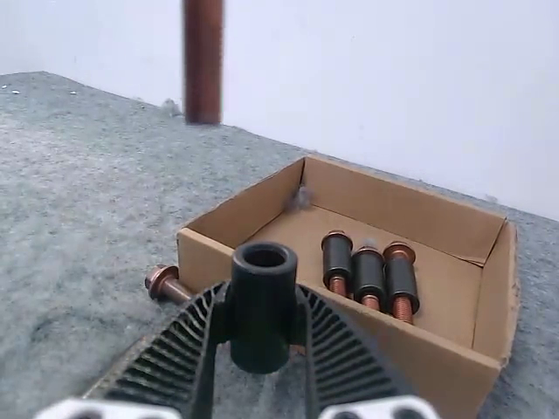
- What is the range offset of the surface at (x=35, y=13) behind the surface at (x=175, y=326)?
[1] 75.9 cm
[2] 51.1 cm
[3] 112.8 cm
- 2
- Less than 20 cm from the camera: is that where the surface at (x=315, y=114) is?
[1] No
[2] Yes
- 1
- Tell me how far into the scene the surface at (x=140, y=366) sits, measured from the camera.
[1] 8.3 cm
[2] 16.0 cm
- 1
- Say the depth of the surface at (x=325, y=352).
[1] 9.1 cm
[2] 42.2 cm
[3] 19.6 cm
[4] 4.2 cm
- 1
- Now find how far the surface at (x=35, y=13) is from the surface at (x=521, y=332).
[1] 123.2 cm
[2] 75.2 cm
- 2
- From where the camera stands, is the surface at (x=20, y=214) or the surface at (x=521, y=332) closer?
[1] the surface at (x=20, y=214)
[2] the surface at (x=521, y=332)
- 2
